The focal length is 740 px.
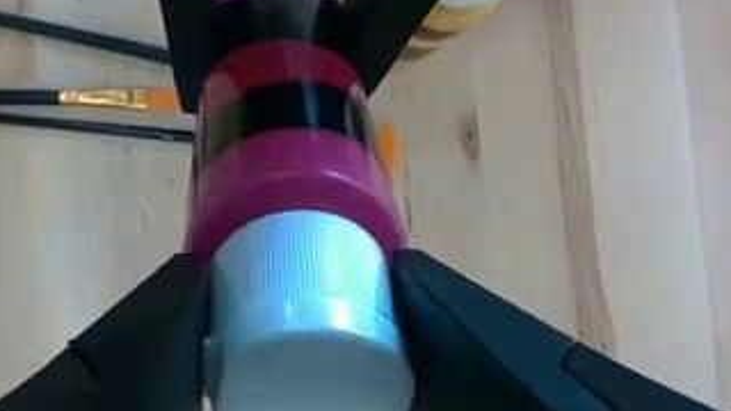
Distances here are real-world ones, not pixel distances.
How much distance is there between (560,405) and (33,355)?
0.26 m

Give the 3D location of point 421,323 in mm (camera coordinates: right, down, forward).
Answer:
(7, 15, 96)

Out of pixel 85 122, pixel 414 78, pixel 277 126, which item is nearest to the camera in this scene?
pixel 277 126

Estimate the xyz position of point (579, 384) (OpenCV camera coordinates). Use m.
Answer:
(0.019, 0.016, 0.073)

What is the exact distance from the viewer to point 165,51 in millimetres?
284

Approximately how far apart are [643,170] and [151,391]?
0.957ft

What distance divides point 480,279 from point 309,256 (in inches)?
8.76

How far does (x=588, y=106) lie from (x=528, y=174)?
3.8 centimetres

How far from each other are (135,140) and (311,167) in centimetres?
20.1

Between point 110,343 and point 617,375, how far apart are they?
49 millimetres

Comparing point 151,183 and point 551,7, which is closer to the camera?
point 151,183

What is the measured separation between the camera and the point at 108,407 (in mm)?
61

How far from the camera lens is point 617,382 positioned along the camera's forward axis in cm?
7.3

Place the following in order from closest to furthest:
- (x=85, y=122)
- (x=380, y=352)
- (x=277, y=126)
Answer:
(x=380, y=352) < (x=277, y=126) < (x=85, y=122)

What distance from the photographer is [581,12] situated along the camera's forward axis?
1.049 feet

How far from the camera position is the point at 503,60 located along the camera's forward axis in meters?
0.31

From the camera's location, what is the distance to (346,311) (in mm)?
91

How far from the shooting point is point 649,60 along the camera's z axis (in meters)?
0.33

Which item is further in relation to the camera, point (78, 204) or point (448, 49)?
point (448, 49)

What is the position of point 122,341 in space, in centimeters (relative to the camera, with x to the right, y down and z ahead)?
(-2.5, 1.4, 7.4)

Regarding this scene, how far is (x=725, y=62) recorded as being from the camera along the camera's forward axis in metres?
0.33

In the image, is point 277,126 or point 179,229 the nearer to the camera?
point 277,126

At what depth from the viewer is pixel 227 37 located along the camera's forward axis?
5.49 inches
